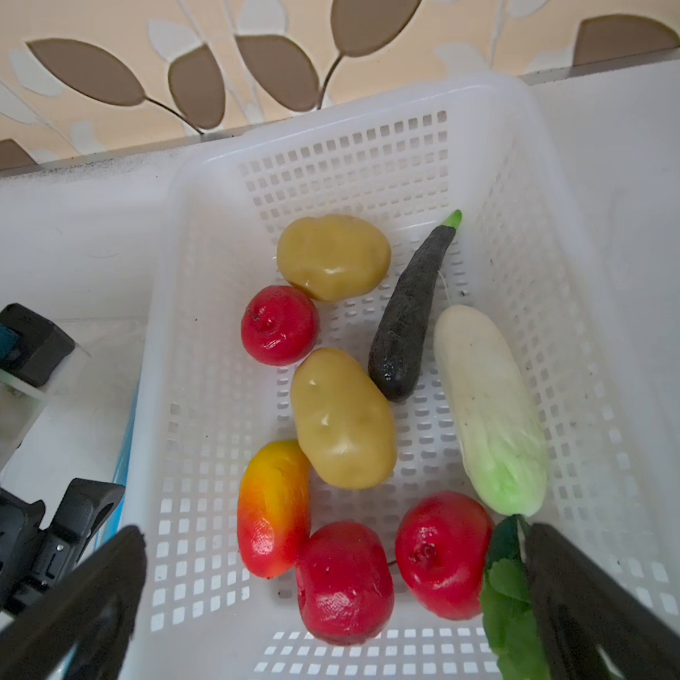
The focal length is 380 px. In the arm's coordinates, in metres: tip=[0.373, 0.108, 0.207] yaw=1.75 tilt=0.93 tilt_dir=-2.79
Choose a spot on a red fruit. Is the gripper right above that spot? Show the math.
Red fruit: at (445, 532)
Going straight down, the gripper lands at: (396, 532)
Gap right in the image ≈ 0.031 m
Gap up in the image ≈ 0.001 m
Image right, in the arm's axes = (cos(yaw), sin(yaw)) = (cos(1.75), sin(1.75)) = (-0.178, 0.984)
Image up, in the arm's axes = (-sin(yaw), cos(yaw)) = (-0.984, -0.178)
Move = gap right × image right + gap up × image up = 0.031 × (-0.178, 0.984) + 0.001 × (-0.984, -0.178) = (-0.007, 0.030) m
Goal = tip + move = (0.373, 0.108) + (-0.007, 0.030) = (0.366, 0.138) m
Distance to move = √((-0.007)² + 0.030²) = 0.031 m
Lined up (within 0.02 m)? 0.031 ≥ 0.02, so no
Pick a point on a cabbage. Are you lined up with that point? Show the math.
Cabbage: at (501, 440)
Going straight down, the gripper lands at: (396, 532)
Gap right in the image ≈ 0.068 m
Gap up in the image ≈ 0.046 m
Image right, in the arm's axes = (cos(yaw), sin(yaw)) = (cos(1.75), sin(1.75)) = (-0.178, 0.984)
Image up, in the arm's axes = (-sin(yaw), cos(yaw)) = (-0.984, -0.178)
Move = gap right × image right + gap up × image up = 0.068 × (-0.178, 0.984) + 0.046 × (-0.984, -0.178) = (-0.057, 0.059) m
Goal = tip + move = (0.373, 0.108) + (-0.057, 0.059) = (0.316, 0.167) m
Distance to move = √((-0.057)² + 0.059²) = 0.082 m
Lined up (within 0.02 m)? 0.082 ≥ 0.02, so no
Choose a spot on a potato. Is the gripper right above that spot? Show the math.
Potato: at (331, 251)
Going straight down, the gripper lands at: (396, 532)
Gap right in the image ≈ -0.031 m
Gap up in the image ≈ 0.186 m
Image right, in the arm's axes = (cos(yaw), sin(yaw)) = (cos(1.75), sin(1.75)) = (-0.178, 0.984)
Image up, in the arm's axes = (-sin(yaw), cos(yaw)) = (-0.984, -0.178)
Move = gap right × image right + gap up × image up = -0.031 × (-0.178, 0.984) + 0.186 × (-0.984, -0.178) = (-0.178, -0.064) m
Goal = tip + move = (0.373, 0.108) + (-0.178, -0.064) = (0.195, 0.044) m
Distance to move = √((-0.178)² + (-0.064)²) = 0.189 m
Lined up (within 0.02 m)? 0.189 ≥ 0.02, so no
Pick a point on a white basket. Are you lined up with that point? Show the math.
White basket: at (399, 157)
Going straight down, the gripper lands at: (396, 532)
Gap right in the image ≈ 0.027 m
Gap up in the image ≈ 0.246 m
Image right, in the arm's axes = (cos(yaw), sin(yaw)) = (cos(1.75), sin(1.75)) = (-0.178, 0.984)
Image up, in the arm's axes = (-sin(yaw), cos(yaw)) = (-0.984, -0.178)
Move = gap right × image right + gap up × image up = 0.027 × (-0.178, 0.984) + 0.246 × (-0.984, -0.178) = (-0.247, -0.017) m
Goal = tip + move = (0.373, 0.108) + (-0.247, -0.017) = (0.126, 0.091) m
Distance to move = √((-0.247)² + (-0.017)²) = 0.248 m
Lined up (within 0.02 m)? 0.248 ≥ 0.02, so no
